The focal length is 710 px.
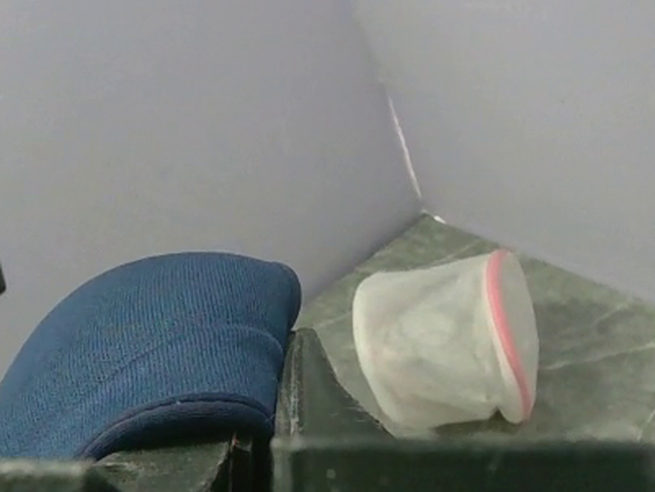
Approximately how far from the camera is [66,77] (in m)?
0.748

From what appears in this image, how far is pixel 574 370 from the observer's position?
27.29 inches

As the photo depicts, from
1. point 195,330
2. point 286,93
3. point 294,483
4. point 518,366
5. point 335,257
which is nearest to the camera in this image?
point 294,483

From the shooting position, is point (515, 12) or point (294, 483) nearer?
point (294, 483)

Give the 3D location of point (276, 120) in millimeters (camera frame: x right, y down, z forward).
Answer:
(-64, -157, 891)

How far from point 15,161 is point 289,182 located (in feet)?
1.098

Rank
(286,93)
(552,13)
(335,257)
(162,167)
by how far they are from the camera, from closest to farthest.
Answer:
(552,13) < (162,167) < (286,93) < (335,257)

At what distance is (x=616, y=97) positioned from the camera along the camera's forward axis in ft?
2.075

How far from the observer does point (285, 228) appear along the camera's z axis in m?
0.936

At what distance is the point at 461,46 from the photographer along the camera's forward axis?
30.33 inches

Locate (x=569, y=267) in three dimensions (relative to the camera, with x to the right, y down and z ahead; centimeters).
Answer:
(27.7, 2.5, 81.9)

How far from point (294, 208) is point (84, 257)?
27.7 cm

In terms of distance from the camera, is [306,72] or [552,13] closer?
[552,13]

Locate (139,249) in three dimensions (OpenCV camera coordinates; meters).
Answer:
(-0.224, 0.004, 0.839)

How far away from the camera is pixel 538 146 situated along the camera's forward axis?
75.6 cm

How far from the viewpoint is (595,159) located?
2.286ft

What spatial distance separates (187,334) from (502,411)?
55.2 centimetres

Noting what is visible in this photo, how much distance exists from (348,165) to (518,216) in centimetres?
24.0

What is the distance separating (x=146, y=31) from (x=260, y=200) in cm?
24.7

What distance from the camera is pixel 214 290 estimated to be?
0.125 metres

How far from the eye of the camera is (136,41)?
0.776 metres

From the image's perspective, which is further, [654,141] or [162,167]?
[162,167]

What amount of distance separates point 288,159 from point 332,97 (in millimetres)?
101
